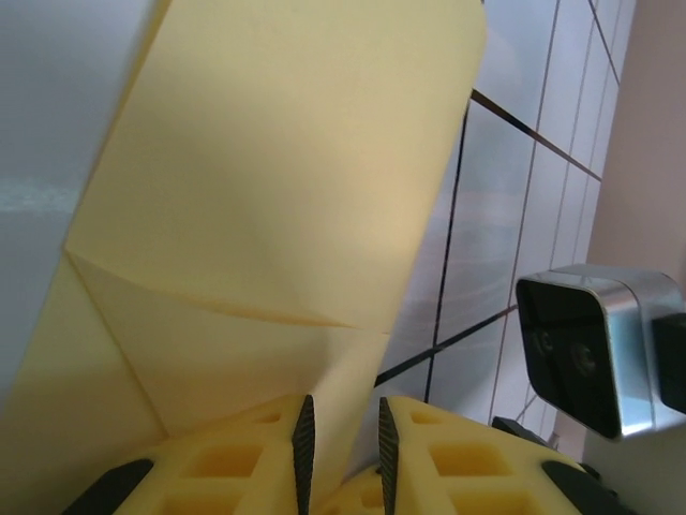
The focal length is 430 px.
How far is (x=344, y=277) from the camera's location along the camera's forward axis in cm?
11.2

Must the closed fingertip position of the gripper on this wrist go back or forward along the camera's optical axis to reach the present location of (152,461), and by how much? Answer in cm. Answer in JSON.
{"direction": "back", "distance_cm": 3.0}

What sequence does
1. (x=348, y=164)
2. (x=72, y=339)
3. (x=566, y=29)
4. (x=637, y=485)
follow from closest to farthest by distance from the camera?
(x=72, y=339) → (x=348, y=164) → (x=637, y=485) → (x=566, y=29)

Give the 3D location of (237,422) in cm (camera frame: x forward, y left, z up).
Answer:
(7.8, 1.9, -3.0)

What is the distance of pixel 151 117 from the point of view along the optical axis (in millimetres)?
65

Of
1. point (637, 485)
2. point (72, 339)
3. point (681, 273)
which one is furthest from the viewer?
point (681, 273)

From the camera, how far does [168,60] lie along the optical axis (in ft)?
0.22

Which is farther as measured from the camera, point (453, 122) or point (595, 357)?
point (453, 122)

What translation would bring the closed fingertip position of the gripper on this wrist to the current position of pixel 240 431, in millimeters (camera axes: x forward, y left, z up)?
(-21, 19, 4)

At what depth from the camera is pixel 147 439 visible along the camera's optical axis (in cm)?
7.4

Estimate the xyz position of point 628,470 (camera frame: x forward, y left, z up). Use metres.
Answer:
(0.129, -0.088, -0.064)

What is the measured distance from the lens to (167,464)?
0.208 ft

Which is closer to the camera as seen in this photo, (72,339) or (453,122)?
(72,339)

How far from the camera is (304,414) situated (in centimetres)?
8.1

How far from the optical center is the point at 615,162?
497mm

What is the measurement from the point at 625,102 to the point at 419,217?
0.49 metres

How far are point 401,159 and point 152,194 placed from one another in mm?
76

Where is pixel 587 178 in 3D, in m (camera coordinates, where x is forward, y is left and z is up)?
(0.394, -0.232, 0.076)

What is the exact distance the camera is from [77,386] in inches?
2.51

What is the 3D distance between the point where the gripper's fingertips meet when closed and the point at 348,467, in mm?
47

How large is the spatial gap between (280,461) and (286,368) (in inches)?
1.42

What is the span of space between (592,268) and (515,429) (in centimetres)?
6.9

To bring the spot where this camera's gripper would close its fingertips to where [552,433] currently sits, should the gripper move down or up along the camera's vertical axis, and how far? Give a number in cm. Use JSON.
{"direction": "down", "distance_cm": 19.5}

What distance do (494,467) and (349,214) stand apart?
0.07 metres

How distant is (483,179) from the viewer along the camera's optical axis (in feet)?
0.60

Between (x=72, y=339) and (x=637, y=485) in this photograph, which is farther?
(x=637, y=485)

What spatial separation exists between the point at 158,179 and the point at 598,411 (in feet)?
0.41
